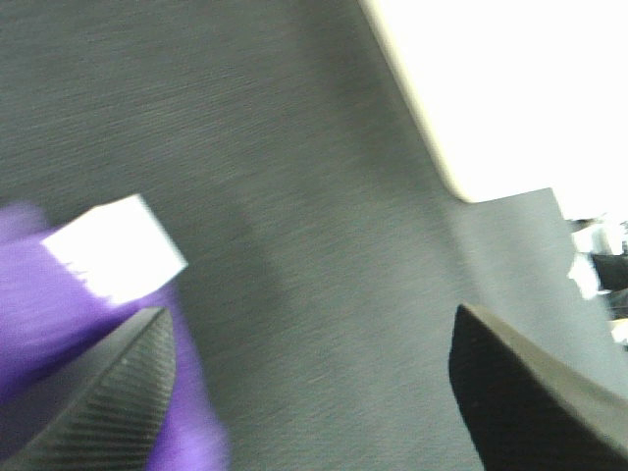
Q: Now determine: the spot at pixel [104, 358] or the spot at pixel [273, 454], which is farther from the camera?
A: spot at pixel [273, 454]
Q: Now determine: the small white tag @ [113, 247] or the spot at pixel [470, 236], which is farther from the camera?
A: spot at pixel [470, 236]
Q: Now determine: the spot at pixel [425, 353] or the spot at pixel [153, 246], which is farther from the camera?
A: spot at pixel [425, 353]
